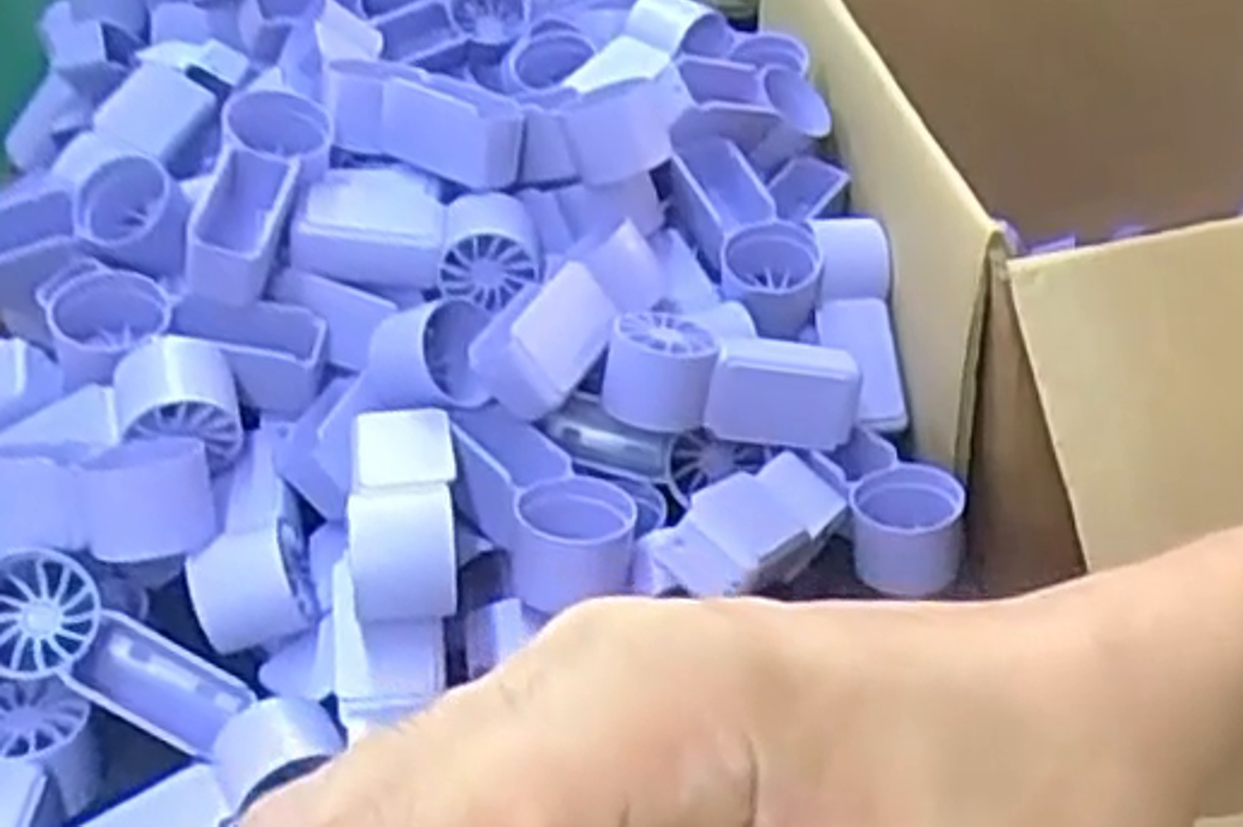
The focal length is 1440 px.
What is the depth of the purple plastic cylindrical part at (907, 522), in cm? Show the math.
Edge pixels: (907, 462), (907, 598)
Actual size ≈ 4.8 cm
Size in the image = 598 − 462 = 136 px
Distance = focal length × actual size / size in the image = 1440 × 4.8 / 136 = 50.8 cm
